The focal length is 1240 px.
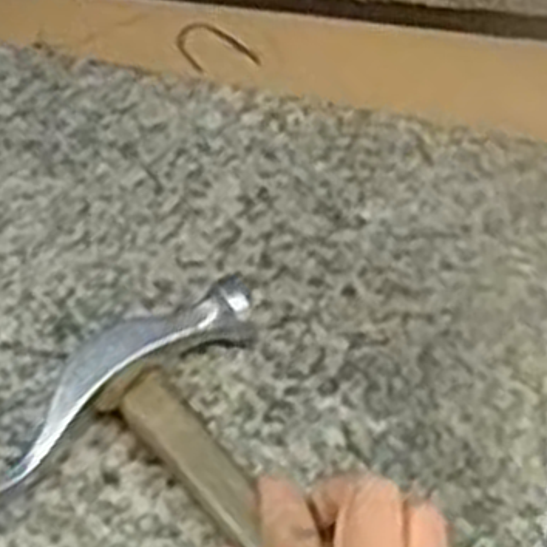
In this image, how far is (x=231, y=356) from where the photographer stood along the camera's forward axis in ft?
1.761

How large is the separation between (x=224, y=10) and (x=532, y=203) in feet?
0.697

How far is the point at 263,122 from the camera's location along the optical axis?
2.026ft

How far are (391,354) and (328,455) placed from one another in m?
0.057

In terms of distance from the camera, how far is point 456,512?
49.7cm

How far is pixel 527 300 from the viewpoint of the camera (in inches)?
21.86

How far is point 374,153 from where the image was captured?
606 mm

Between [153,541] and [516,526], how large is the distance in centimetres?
14.3

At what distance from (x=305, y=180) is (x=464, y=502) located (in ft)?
0.587

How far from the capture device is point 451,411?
524 millimetres

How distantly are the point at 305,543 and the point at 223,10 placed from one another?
0.346m

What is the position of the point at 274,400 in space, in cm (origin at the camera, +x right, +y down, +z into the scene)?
(0.0, 5.4, 52.6)

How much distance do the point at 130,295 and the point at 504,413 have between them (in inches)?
6.71

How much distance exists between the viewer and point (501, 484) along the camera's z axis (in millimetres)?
504

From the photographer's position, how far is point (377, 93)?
679 millimetres

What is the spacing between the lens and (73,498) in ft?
1.643

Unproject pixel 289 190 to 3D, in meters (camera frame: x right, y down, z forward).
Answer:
(0.007, -0.039, 0.594)

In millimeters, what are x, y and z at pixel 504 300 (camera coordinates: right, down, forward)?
(101, 12, 556)

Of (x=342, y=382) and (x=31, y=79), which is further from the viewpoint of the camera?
(x=31, y=79)
